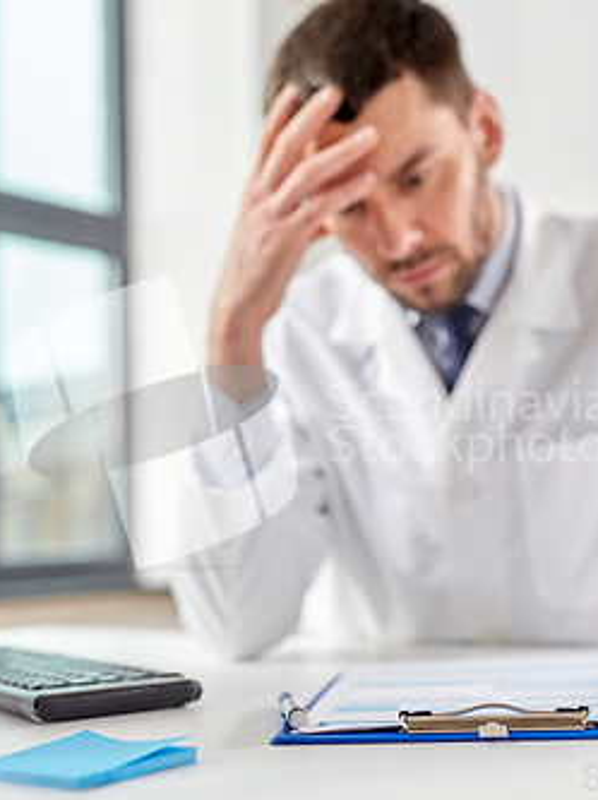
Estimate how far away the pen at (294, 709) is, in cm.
49.8
